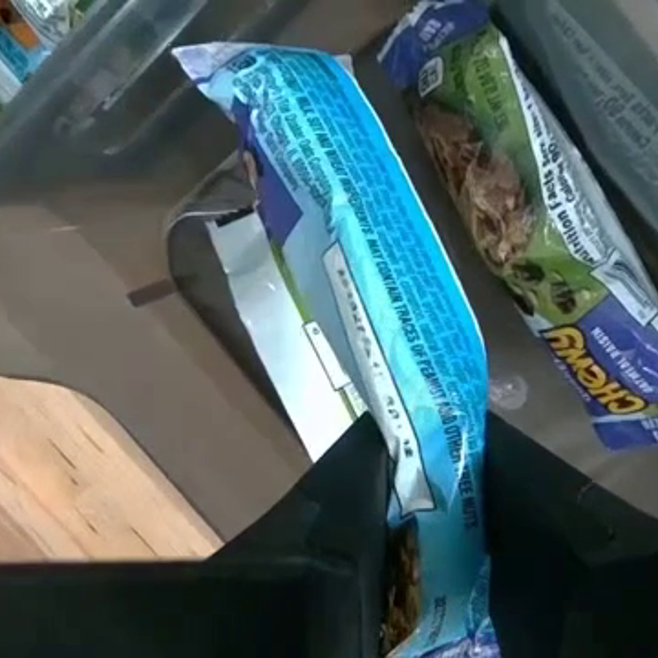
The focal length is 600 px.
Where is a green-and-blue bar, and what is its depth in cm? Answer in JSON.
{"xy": [560, 275], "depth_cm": 15.4}
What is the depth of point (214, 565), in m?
0.036
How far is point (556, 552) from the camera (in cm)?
6.3
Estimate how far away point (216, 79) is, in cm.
10.4
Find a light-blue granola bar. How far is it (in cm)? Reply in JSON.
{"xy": [359, 275], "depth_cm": 9.3}
